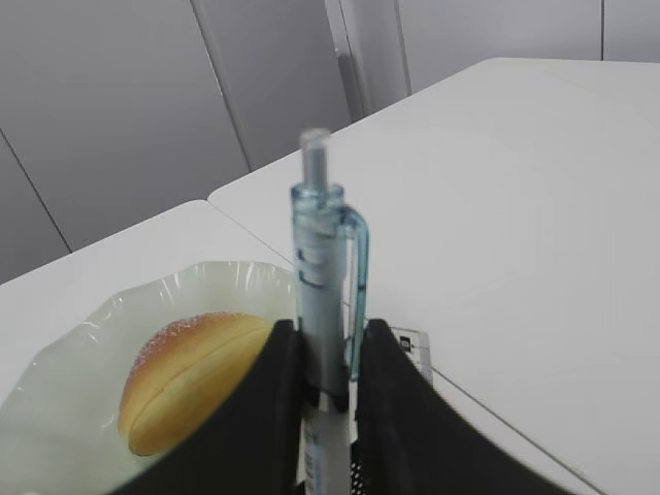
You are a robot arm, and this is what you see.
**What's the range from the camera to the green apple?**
I can't answer that: there isn't a green apple in the photo.

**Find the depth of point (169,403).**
approximately 31.2 cm

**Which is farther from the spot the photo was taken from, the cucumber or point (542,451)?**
I can't see the cucumber here.

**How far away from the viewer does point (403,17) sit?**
approximately 115.4 cm

